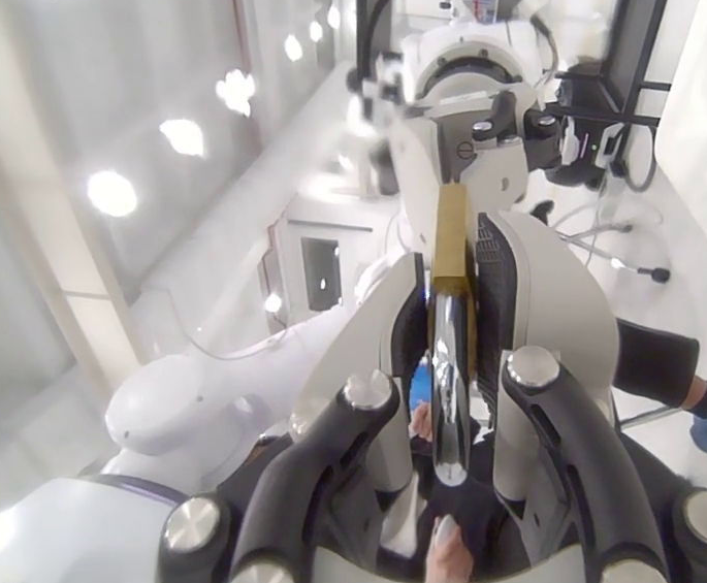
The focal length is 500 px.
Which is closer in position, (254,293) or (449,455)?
(449,455)

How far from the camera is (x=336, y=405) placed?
88mm

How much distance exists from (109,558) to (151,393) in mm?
190

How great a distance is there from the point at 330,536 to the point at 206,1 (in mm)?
4971

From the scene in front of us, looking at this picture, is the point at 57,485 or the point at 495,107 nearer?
the point at 495,107

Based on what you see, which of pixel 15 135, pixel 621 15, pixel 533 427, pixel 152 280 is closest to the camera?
pixel 533 427

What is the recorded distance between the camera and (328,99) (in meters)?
5.624

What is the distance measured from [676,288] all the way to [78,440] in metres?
3.426

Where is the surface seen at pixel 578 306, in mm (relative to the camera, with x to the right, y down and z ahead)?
(45, 4, 95)

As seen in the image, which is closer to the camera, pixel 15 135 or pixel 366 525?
pixel 366 525

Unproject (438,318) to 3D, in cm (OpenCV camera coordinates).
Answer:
(1.8, 0.6, 10.6)

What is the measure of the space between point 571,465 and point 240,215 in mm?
4707

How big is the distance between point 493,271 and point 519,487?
0.045m

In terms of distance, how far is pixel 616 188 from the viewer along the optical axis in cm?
226.5

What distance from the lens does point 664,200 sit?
1779 mm

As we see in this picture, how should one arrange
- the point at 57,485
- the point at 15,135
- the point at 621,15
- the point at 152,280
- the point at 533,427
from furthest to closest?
the point at 152,280, the point at 15,135, the point at 621,15, the point at 57,485, the point at 533,427

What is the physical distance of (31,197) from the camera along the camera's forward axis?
299.4 cm

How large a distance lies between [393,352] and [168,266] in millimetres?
4328

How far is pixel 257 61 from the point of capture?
188.10 inches

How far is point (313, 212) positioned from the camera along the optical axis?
4.865 m

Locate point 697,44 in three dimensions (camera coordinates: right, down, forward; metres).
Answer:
(0.307, -0.225, 0.382)

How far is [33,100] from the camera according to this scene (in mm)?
2799

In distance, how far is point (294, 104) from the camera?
539.8 centimetres
